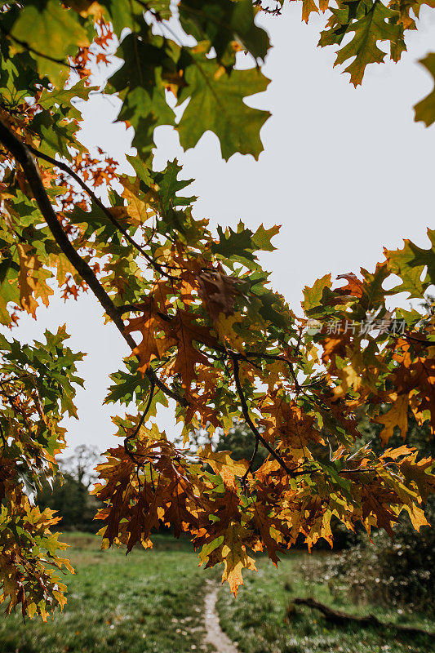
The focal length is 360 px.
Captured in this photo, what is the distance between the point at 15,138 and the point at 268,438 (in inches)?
79.7

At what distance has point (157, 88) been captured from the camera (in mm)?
980

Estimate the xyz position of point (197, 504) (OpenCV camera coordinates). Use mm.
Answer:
(-97, 877, 1769)

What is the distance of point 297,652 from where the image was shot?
21.4ft

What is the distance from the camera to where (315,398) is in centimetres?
217

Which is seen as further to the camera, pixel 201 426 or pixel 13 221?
pixel 201 426

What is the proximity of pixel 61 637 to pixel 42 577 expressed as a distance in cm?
538

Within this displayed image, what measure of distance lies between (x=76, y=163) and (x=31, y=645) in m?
7.75

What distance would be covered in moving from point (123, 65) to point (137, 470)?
5.64 ft

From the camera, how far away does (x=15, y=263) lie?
2055 mm

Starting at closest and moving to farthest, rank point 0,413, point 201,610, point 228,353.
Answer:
point 228,353
point 0,413
point 201,610

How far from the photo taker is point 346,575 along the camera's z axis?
12430 mm

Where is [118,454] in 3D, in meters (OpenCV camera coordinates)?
(-0.53, 0.68, 1.92)

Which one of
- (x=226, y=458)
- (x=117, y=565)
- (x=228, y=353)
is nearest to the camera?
(x=228, y=353)

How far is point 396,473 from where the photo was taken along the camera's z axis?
2275 millimetres

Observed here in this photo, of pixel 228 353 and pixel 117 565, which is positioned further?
pixel 117 565

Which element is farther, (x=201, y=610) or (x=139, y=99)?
(x=201, y=610)

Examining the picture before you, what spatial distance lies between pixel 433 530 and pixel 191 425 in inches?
413

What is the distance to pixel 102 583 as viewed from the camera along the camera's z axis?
1129 cm

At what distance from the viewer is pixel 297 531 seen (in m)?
2.37

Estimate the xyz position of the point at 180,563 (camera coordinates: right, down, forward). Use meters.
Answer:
(-1.74, 11.20, 16.92)

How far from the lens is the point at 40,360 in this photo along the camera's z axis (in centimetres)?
249

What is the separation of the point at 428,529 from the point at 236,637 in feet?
19.4
